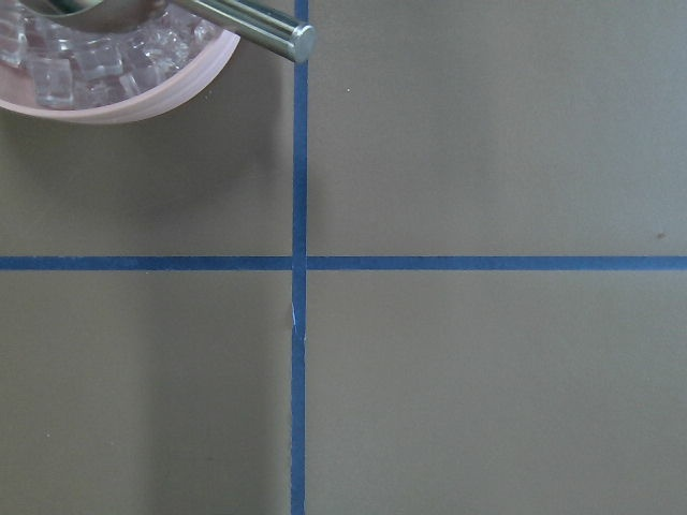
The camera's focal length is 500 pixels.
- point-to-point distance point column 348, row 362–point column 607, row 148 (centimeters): 24.4
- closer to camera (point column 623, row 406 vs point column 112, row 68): point column 112, row 68
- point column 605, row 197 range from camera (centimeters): 36.0
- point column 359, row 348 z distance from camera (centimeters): 35.6
